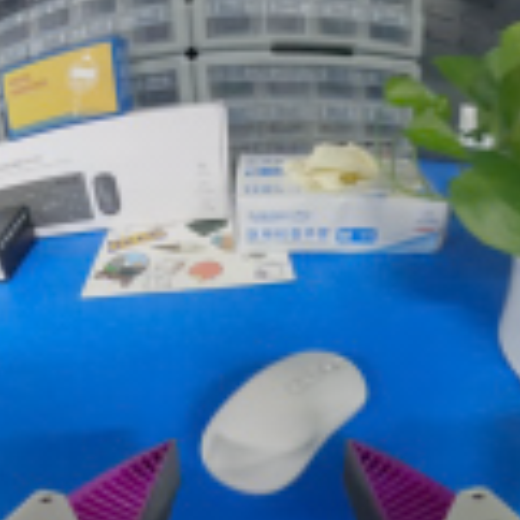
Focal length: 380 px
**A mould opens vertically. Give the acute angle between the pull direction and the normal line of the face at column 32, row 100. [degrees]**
88

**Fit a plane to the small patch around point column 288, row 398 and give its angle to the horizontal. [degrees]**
5

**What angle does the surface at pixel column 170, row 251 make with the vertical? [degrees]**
89

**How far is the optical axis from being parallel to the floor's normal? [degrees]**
55

